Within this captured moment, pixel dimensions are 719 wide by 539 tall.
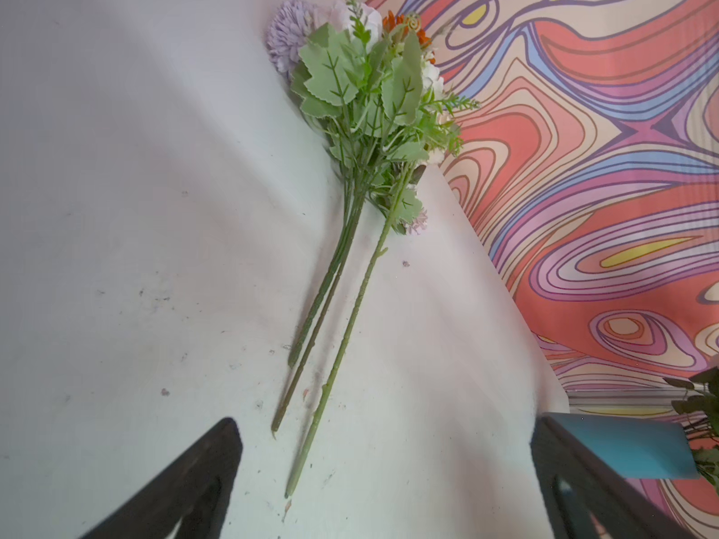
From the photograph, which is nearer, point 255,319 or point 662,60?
point 255,319

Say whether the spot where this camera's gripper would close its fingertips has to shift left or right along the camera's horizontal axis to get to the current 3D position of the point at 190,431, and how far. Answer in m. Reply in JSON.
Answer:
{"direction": "left", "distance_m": 0.097}

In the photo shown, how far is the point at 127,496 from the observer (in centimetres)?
14.9

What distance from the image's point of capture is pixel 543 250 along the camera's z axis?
582 mm

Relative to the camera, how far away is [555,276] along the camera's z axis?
611mm

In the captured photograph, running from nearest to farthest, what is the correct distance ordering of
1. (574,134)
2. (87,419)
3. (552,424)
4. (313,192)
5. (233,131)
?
(552,424), (87,419), (233,131), (313,192), (574,134)

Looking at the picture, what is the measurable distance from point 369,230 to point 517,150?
33.4 centimetres

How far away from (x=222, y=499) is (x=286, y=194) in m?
0.202

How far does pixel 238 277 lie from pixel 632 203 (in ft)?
2.013

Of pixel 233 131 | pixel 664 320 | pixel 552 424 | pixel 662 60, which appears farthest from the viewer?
pixel 664 320

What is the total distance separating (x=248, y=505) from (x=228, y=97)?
0.256 m

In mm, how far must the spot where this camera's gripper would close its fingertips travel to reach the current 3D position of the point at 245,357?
132

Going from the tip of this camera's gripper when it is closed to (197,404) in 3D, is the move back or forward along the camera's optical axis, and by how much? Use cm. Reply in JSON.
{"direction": "forward", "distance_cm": 8.1}

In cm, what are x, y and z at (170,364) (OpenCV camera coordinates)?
(-9.9, 4.7, 17.2)

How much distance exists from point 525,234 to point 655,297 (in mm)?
301

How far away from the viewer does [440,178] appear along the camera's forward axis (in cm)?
49.7

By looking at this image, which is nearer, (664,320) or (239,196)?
(239,196)

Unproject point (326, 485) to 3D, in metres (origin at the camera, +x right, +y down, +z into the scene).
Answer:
(-0.022, 0.144, 0.220)

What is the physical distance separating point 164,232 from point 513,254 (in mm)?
612

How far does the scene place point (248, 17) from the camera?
0.269 m

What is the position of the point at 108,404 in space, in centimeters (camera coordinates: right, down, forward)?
(-11.5, 5.8, 15.2)

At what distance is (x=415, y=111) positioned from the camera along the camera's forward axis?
0.821ft

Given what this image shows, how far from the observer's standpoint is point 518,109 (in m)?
0.442

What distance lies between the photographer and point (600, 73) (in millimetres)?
382

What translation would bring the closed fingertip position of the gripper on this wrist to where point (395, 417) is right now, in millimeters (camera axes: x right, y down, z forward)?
(28, 82, 191)

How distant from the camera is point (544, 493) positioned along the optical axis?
0.083 m

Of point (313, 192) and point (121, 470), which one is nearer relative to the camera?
point (121, 470)
